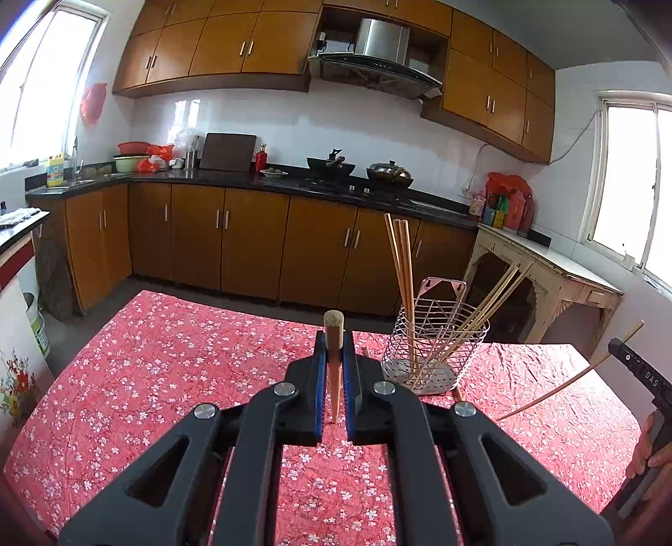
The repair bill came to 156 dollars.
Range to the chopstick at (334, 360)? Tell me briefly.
0.1 m or so.
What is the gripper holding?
A wooden stick
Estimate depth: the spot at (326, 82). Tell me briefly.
Close to 1.5 m.
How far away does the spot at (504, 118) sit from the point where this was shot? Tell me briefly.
1.3 m, roughly.
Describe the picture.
A gripper works over a table with a floral cloth and a wire basket of wooden sticks, in a kitchen with cabinets and a stove along the back.
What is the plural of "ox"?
Oxen
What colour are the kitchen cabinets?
Brown
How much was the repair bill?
156 dollars
